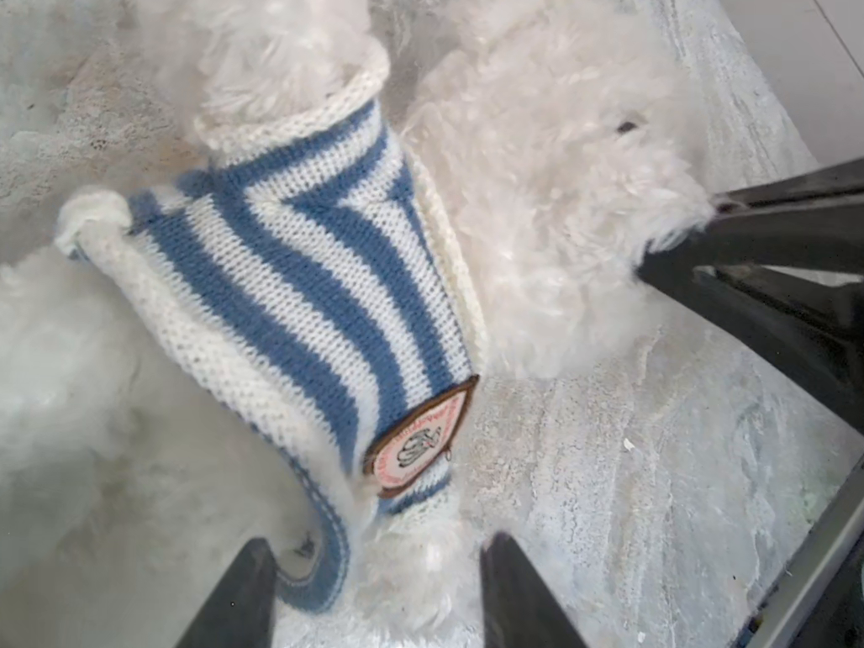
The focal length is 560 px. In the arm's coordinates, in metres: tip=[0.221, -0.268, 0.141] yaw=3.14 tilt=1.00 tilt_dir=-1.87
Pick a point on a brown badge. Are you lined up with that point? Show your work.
Brown badge: at (402, 453)
Spot straight below the gripper: (213, 562)
Gap right in the image ≈ 0.029 m
Gap up in the image ≈ 0.024 m
Image right, in the arm's axes = (cos(yaw), sin(yaw)) = (cos(3.14), sin(3.14)) = (-1.000, 0.002)
Image up, in the arm's axes = (-sin(yaw), cos(yaw)) = (-0.002, -1.000)
Move = gap right · image right + gap up · image up = 0.029 · (-1.000, 0.002) + 0.024 · (-0.002, -1.000) = (-0.029, -0.024) m
New position = tip + move = (0.221, -0.268) + (-0.029, -0.024) = (0.192, -0.292) m
Distance to move = √((-0.029)² + (-0.024)²) = 0.038 m
Lined up (within 0.02 m)? 0.038 ≥ 0.02, so no
